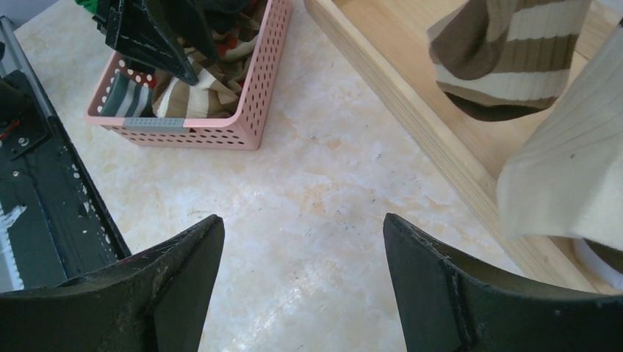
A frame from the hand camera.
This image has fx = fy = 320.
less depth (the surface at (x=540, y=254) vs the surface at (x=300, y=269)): the surface at (x=540, y=254)
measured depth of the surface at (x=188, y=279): 10.5 cm
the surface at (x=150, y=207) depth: 41.0 cm
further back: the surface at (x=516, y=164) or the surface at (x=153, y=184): the surface at (x=153, y=184)
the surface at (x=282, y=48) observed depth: 46.4 cm
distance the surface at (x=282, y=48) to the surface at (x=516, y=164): 36.4 cm
